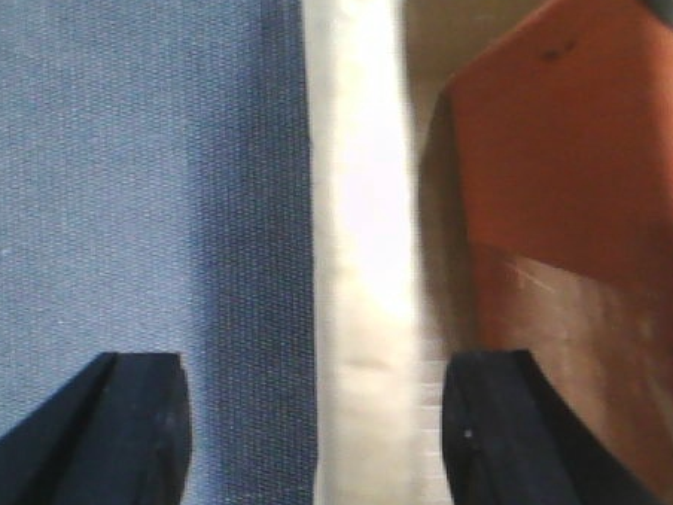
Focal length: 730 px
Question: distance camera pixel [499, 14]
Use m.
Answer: 0.246 metres

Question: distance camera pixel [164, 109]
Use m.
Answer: 0.249 metres

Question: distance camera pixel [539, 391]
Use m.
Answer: 0.103 metres

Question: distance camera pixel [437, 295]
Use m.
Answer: 0.250 metres

